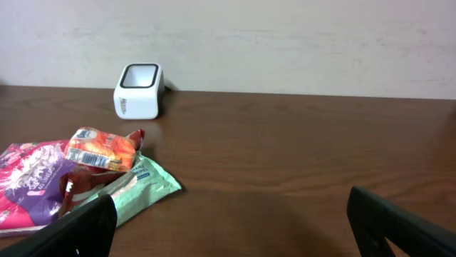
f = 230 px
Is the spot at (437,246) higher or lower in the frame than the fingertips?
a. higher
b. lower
b.
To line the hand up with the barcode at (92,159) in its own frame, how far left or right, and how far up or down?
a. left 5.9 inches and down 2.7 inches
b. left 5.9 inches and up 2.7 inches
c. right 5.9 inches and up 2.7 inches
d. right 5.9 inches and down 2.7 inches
a.
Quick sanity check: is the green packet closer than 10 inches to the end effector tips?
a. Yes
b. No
a.
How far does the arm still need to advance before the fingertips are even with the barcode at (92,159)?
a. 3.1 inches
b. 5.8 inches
b.
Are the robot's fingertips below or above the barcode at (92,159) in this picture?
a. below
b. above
a.
